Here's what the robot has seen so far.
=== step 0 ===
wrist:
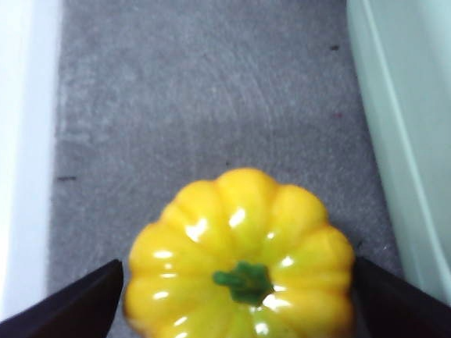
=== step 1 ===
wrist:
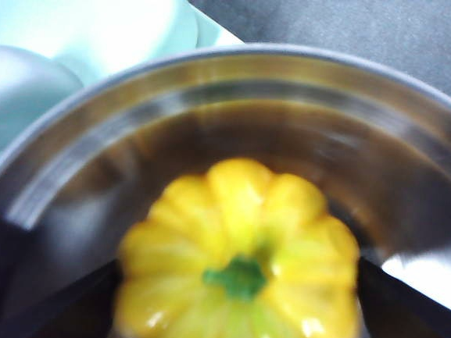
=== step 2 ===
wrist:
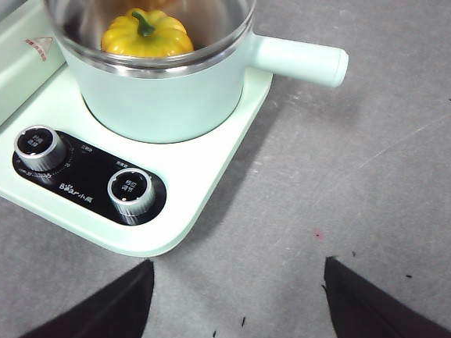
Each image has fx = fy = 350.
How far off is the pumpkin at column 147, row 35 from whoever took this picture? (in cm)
Looks like 30.1 centimeters.
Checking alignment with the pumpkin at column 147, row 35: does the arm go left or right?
Left, as far as I can tell.
